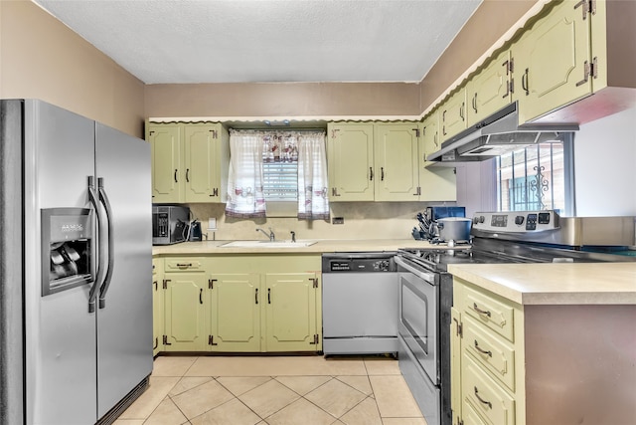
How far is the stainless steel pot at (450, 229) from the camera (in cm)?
242.0
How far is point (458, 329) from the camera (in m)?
1.364
